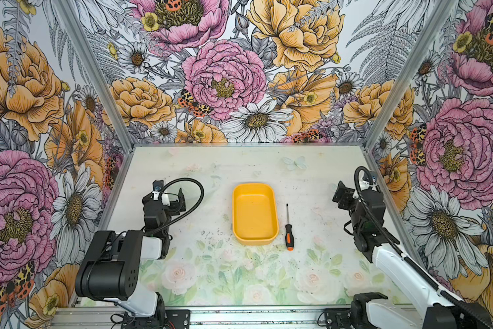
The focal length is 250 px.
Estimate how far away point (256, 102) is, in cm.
109.3
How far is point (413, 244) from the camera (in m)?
0.969
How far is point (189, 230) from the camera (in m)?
0.955
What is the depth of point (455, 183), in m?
0.787
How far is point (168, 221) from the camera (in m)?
0.799
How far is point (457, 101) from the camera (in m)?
0.777
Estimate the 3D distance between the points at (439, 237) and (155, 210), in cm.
93.3
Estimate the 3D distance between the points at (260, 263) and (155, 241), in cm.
38.5
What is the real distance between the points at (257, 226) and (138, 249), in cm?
51.4
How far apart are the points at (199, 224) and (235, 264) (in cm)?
20.8
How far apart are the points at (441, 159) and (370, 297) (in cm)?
52.0
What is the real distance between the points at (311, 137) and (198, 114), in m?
0.567
